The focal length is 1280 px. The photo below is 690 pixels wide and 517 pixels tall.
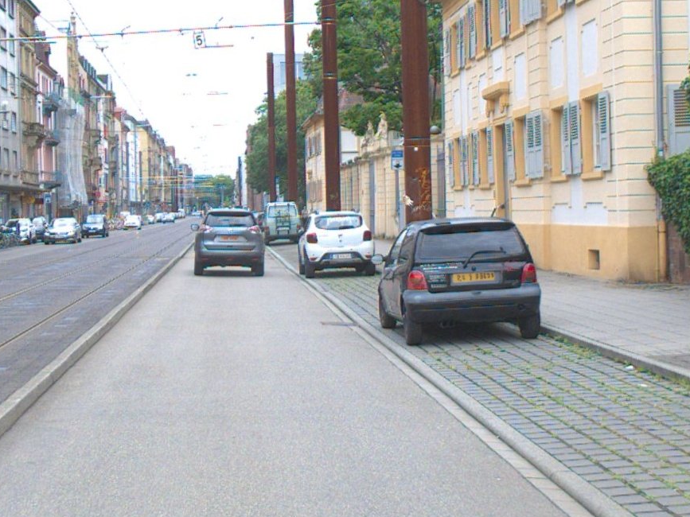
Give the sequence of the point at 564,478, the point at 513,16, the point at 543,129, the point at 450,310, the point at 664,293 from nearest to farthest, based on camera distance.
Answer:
the point at 564,478 < the point at 450,310 < the point at 664,293 < the point at 543,129 < the point at 513,16

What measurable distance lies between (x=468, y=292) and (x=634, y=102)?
28.3 ft

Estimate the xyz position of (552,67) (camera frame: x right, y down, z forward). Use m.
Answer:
(4.27, -3.78, 26.87)

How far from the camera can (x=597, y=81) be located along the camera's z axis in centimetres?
2371

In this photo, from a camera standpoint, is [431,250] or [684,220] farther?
[684,220]

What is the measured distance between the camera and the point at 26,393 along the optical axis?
33.2 ft

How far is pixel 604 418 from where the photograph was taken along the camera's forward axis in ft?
30.8

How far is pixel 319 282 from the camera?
2887 centimetres

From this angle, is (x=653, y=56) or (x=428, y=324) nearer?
(x=428, y=324)

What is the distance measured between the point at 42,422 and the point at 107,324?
7.37 m

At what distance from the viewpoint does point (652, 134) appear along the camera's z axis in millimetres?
22212

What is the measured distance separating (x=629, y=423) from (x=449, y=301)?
5.68 metres

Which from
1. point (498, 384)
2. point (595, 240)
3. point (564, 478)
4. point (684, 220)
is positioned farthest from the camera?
point (595, 240)

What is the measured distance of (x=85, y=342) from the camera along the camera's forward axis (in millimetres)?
14106

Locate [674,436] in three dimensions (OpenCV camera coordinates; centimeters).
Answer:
(215, 110, 865)

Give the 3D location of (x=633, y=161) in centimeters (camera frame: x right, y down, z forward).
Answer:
(487, -157, 2220)

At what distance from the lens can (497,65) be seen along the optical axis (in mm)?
30804

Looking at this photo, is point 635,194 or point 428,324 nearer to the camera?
point 428,324

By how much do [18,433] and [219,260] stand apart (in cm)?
2347

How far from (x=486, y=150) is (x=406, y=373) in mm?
21398

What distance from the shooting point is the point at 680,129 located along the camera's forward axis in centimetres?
2219

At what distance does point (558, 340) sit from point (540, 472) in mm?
6894

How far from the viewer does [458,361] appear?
13.4 m
